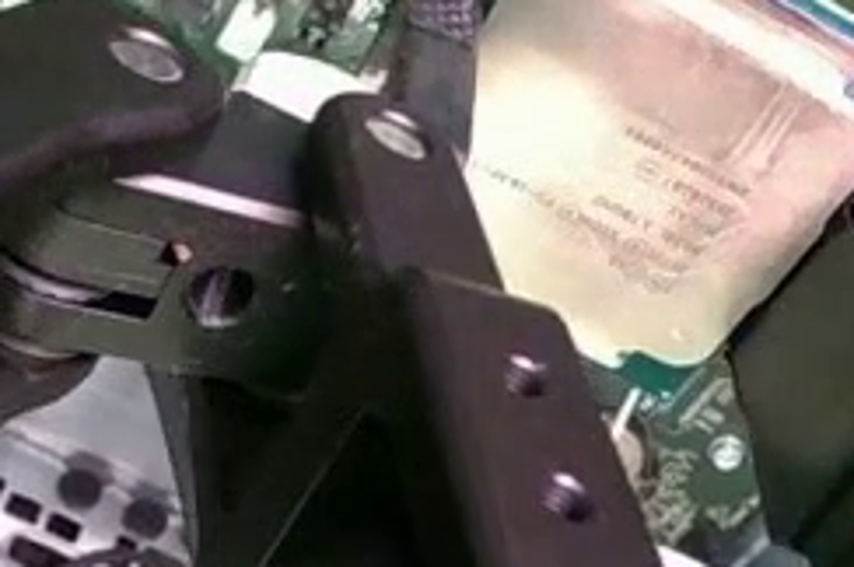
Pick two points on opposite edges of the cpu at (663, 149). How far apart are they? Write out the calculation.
True size ≈ 4.2 cm
Edge pixels: (477, 38), (813, 239)
Size in the image = √((813 − 477)² + (239 − 38)²) = 392 px
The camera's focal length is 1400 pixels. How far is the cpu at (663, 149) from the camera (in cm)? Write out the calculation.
Distance = focal length × true size / size in the image = 1400 × 4.2 / 392 = 15.0 cm
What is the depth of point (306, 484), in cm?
9.2
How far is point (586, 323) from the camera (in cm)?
15.7
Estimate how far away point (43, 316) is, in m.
0.099
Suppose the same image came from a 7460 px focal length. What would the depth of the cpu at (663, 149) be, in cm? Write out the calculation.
Distance = focal length × true size / size in the image = 7460 × 4.2 / 392 = 79.9 cm
